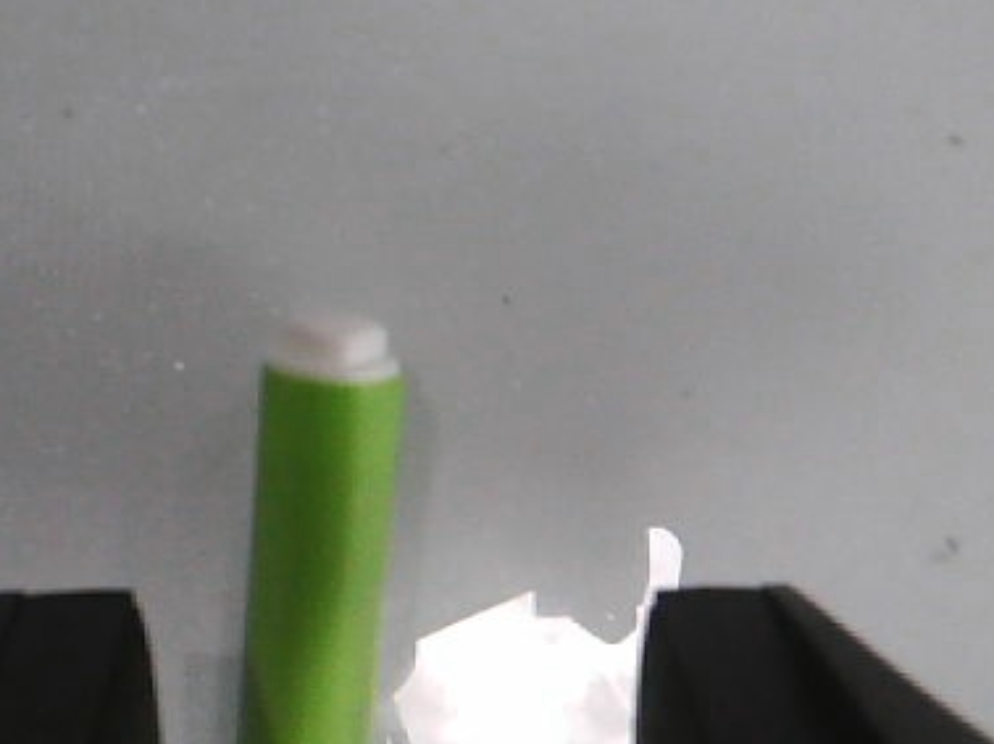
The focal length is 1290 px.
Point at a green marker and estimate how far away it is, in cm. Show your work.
Pixel: (330, 437)
Edges: (246, 656), (374, 666)
Span in the image = √((374 − 246)² + (666 − 656)²) = 128 px
True span ≈ 1.5 cm
Distance = focal length × true span / span in the image = 1290 × 1.5 / 128 = 15.1 cm
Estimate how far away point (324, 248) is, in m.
0.150
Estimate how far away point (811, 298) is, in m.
0.153
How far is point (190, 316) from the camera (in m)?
0.151
